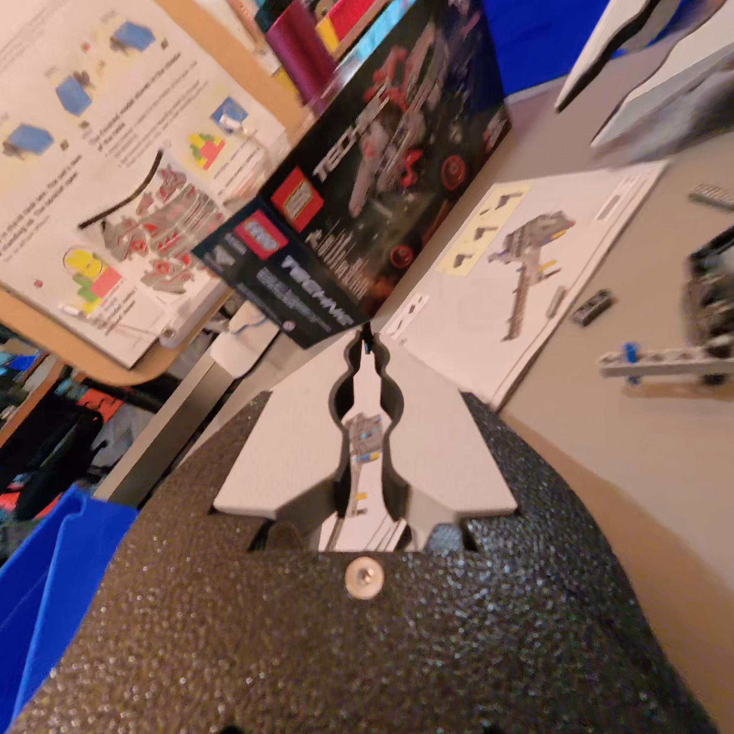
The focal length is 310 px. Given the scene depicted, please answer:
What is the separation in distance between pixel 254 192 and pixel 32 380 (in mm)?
2129

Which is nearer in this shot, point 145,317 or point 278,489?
point 278,489

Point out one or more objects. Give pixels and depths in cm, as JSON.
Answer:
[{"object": "dark partly built model", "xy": [711, 302], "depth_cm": 11.9}, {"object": "illustrated board", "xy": [111, 159], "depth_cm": 28.3}, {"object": "open instruction booklet", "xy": [516, 278], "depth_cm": 22.1}, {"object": "dark set box", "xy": [377, 198], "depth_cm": 25.9}]

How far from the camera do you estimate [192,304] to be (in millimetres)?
290

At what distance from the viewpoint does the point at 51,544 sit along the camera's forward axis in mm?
238

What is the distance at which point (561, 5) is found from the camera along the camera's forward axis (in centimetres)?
27.4

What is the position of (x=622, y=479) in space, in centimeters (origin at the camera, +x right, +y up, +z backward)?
(11.2, -4.9, -13.5)

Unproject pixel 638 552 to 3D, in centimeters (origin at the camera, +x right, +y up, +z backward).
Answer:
(10.7, -7.3, -12.1)

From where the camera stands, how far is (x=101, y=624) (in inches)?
1.89

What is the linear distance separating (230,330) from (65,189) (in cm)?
23.2

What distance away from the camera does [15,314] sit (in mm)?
273

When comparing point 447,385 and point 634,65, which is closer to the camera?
point 447,385

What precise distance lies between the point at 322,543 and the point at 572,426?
0.166m

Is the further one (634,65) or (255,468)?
(634,65)

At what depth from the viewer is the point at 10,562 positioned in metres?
0.229

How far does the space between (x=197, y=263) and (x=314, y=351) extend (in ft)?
0.459

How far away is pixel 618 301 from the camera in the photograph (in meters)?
0.174

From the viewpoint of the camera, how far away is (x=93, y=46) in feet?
0.903
